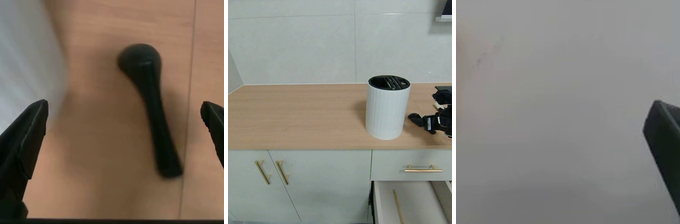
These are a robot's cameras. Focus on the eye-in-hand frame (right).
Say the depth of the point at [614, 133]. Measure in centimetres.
66.4 cm.
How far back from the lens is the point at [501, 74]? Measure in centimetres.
Somewhere near 56.6 cm.
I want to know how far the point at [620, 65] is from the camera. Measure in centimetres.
Close to 59.1 cm.
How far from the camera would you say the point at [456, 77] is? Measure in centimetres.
Estimated at 55.6 cm.
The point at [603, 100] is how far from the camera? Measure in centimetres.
It's 62.2 cm away.
